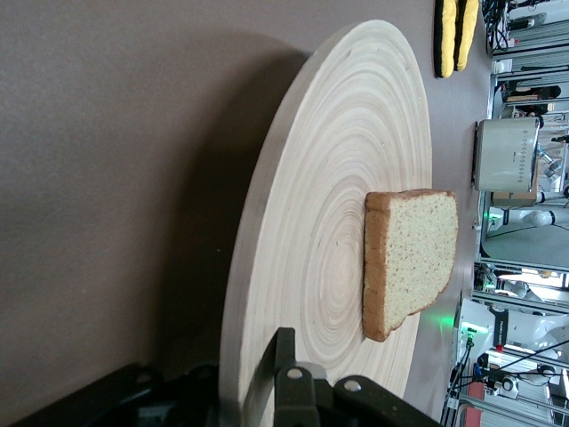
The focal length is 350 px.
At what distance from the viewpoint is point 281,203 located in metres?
0.131

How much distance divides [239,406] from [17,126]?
0.312 ft

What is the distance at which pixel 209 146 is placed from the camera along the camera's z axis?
0.138 metres

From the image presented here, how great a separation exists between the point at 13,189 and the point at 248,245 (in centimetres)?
6.0

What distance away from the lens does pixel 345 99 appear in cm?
18.2

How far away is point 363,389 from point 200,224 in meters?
0.083

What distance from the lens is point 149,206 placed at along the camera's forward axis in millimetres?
116

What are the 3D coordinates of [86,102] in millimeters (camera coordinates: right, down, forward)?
(-56, -32, 96)

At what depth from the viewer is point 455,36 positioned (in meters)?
0.532

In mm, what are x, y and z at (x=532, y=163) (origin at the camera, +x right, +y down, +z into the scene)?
(775, -172, 1081)

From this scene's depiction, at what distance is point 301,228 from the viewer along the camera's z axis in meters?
0.170

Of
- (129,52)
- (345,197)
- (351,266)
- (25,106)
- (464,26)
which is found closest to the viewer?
(25,106)

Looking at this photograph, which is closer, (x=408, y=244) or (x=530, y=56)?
(x=408, y=244)

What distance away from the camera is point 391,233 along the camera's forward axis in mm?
251

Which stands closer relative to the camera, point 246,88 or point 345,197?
point 246,88

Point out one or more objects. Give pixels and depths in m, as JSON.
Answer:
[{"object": "plate", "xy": [329, 178], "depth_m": 0.194}, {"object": "bread", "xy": [417, 250], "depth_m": 0.283}]

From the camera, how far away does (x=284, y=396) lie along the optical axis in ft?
0.332

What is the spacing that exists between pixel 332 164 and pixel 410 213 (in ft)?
0.337
